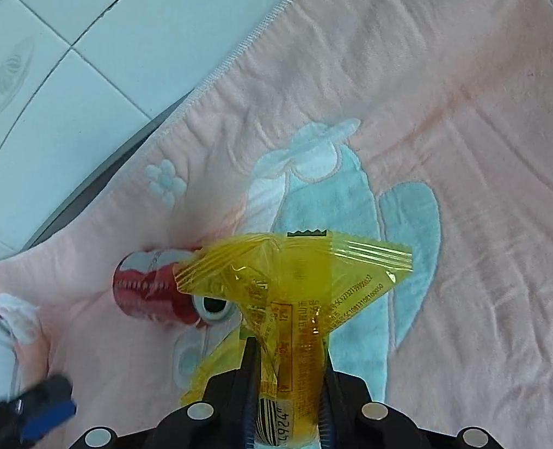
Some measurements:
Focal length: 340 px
What distance is the point at (309, 34) from the camera at? Use a full sentence. -> The camera is separated from the point at (309, 34) by 194 mm.
Hey, which is nearer the camera, the point at (272, 306) or the point at (130, 45)? Use a full sentence. -> For the point at (272, 306) versus the point at (130, 45), closer to the camera is the point at (272, 306).
Tell me if the point at (229, 68) is farther away than the point at (441, 387). (Y/N) -> Y.
What distance separates the point at (298, 392) from the point at (130, 45)? Use a full sentence. -> As the crow flies, the point at (298, 392) to the point at (130, 45) is 269 mm.
Which lies at the greater depth: the point at (298, 392) or the point at (362, 348)? Use a full sentence. -> Looking at the point at (298, 392) and the point at (362, 348), the one further back is the point at (362, 348).
Measure the straight-line distance from the point at (441, 387) to the point at (229, 68). Use a full sentence. -> distance from the point at (441, 387) to the point at (229, 68) is roughly 250 mm
